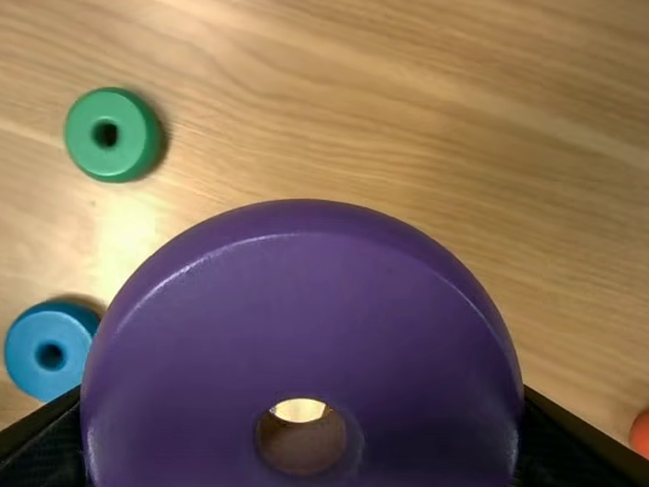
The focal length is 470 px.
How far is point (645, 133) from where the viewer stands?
309 mm

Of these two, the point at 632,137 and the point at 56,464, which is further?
the point at 632,137

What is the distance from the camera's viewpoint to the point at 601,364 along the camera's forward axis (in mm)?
328

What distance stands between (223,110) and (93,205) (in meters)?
0.11

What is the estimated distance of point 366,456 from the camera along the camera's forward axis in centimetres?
7.6

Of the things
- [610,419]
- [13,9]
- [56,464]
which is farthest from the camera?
[610,419]

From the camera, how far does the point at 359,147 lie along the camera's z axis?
30.3 cm

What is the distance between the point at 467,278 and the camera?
7.5 cm

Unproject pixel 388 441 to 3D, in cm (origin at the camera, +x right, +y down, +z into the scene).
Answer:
(1.0, 3.1, 7.5)

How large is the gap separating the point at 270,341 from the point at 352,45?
266 millimetres

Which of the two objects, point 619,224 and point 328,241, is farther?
point 619,224

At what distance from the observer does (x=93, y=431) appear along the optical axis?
7.2 cm

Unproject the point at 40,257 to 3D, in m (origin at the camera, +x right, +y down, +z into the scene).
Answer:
(-0.190, 0.009, 0.304)

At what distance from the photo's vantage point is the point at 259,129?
0.30 meters

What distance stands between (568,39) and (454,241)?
0.15 m

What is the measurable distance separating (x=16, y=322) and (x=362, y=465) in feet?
0.97

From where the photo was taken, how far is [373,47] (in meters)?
0.29

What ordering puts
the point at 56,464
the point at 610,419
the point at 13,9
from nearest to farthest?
1. the point at 56,464
2. the point at 13,9
3. the point at 610,419

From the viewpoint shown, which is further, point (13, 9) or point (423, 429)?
point (13, 9)

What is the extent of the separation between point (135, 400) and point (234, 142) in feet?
0.81

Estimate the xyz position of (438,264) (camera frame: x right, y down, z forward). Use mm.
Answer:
(17, 3, 71)

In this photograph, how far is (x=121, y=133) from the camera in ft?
0.91

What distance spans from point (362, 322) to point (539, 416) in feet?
0.11
